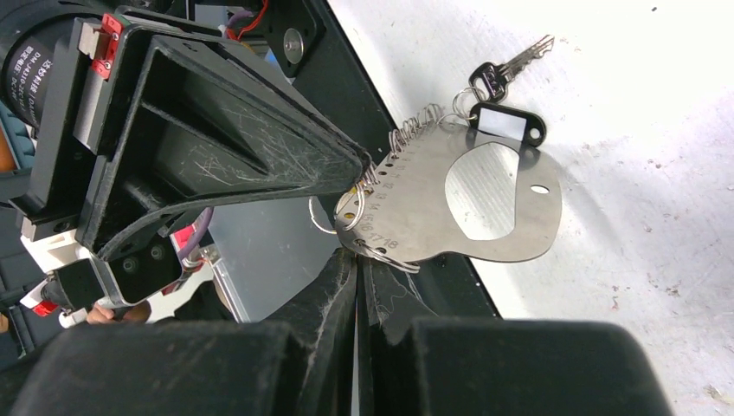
Query: If I'm looking through this camera, how far away is point (x=524, y=178)? No need to be exact. Spell it out.
Result: Two hundred eighteen millimetres
Query: How much distance separates the camera from point (x=608, y=241)? No need to be exact. Spell it out.
Result: Two hundred three millimetres
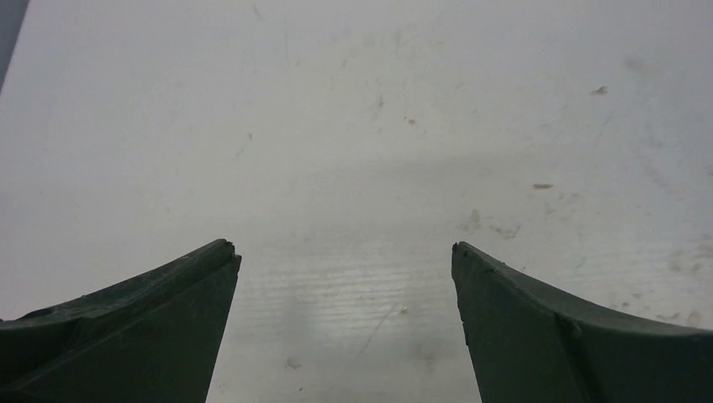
Query: If I'm looking through this camera, how far away is point (x=194, y=88)? No need to be exact. Spell it out.
Result: Two hundred seventy-seven millimetres
Query: How much distance separates the camera from point (x=273, y=112)? No need to be exact. Spell it out.
Result: Two hundred sixty-seven millimetres
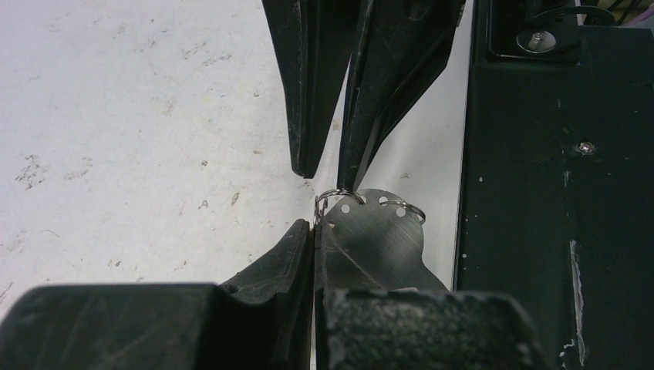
Query: If I'm looking through this camera, how far away is point (x=352, y=112)? No need to be exact. Spell it out.
Result: One hundred twenty-five millimetres
Query: How much distance separates the camera from point (x=634, y=200)? No need to be exact. Spell it out.
Result: Two hundred ten millimetres
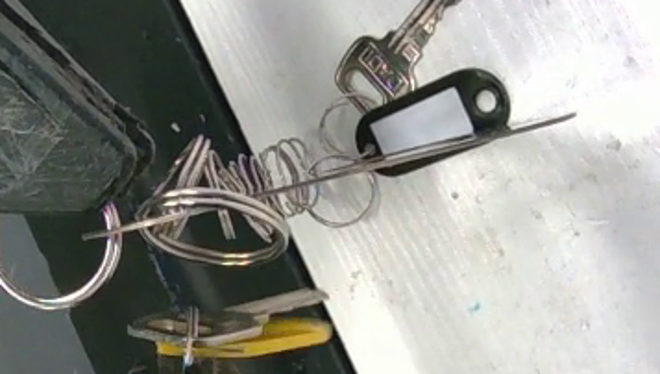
Query: If I'm looking through this camera, how far away is point (x=490, y=169)? No need to be exact. Spell it out.
Result: Two hundred thirty-nine millimetres
Query: How much distance separates the camera from point (x=577, y=86)? No need to be exact. Spell it out.
Result: Two hundred twenty-two millimetres
